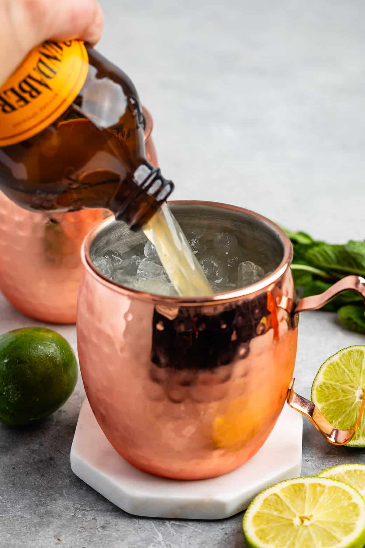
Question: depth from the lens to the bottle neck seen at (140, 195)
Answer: ~433 millimetres

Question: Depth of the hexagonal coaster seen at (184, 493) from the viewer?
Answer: ~472 millimetres

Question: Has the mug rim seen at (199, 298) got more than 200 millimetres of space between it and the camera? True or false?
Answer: true

